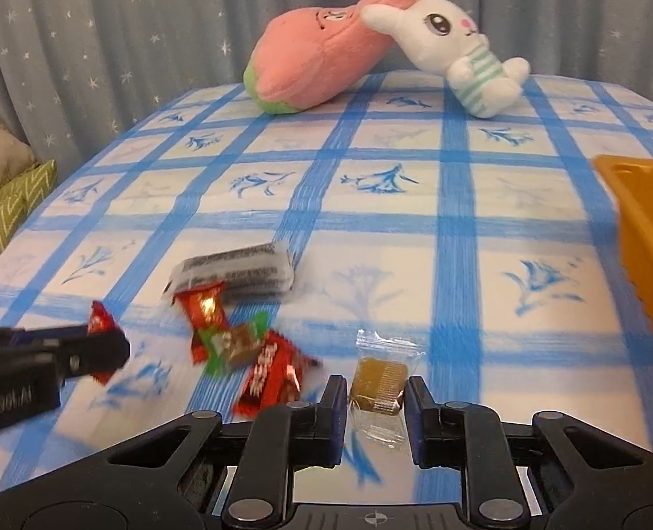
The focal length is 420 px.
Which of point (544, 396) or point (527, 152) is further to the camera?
point (527, 152)

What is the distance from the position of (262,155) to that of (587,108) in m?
0.41

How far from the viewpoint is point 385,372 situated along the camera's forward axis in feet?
0.44

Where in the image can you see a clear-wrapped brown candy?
(379, 385)

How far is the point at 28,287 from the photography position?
32.2 centimetres

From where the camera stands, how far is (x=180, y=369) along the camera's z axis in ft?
0.76

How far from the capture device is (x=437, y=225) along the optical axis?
29.7 centimetres

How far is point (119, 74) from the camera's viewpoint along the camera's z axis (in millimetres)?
781

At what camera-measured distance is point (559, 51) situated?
0.54 meters

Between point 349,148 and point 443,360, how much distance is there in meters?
0.26

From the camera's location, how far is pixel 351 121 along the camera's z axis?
470mm

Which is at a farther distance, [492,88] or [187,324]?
[492,88]

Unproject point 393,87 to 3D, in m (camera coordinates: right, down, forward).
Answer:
(0.089, -0.252, 0.564)

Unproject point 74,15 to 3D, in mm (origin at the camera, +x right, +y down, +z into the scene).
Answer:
(-543, -522, 670)

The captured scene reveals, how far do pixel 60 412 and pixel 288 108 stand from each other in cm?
41.3

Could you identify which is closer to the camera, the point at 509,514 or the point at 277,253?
the point at 509,514

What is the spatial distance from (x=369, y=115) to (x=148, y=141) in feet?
0.97

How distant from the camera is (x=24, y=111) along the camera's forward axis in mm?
865
